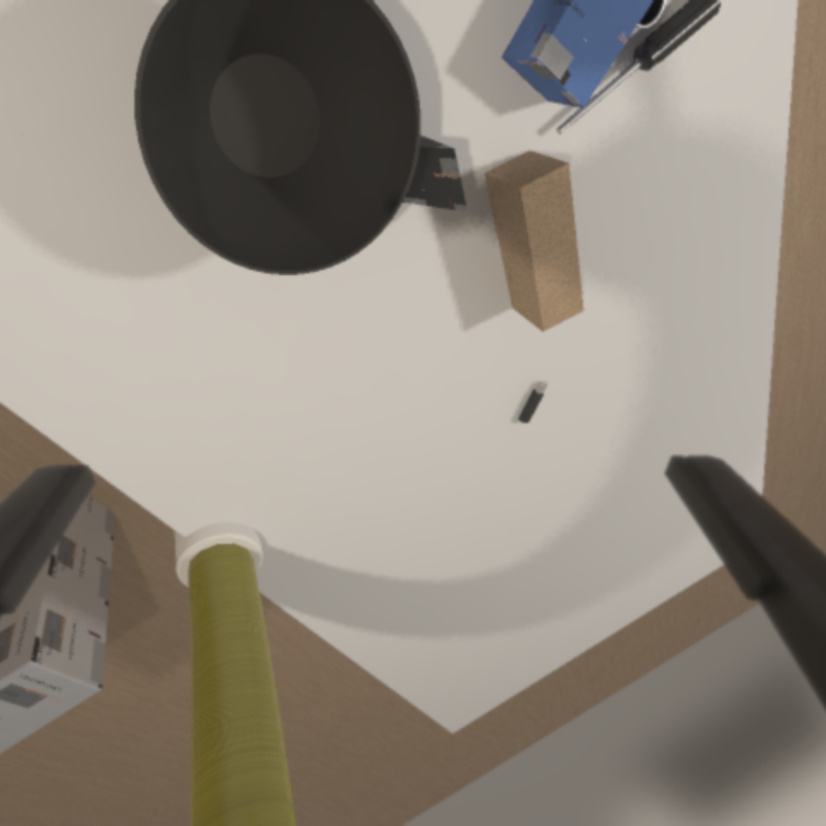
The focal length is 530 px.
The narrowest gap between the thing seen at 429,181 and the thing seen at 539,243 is 5.0 cm.
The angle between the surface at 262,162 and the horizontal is 0 degrees.
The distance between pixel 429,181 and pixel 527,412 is 30.8 cm.
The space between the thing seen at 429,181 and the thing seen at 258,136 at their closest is 3.6 cm.
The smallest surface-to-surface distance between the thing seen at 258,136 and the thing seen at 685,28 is 16.9 cm.
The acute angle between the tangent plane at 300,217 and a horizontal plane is 60 degrees.
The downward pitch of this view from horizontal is 48 degrees.
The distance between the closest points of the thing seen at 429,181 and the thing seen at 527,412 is 26.2 cm.
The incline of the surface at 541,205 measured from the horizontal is 0 degrees.
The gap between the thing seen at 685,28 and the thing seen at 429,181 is 11.5 cm.
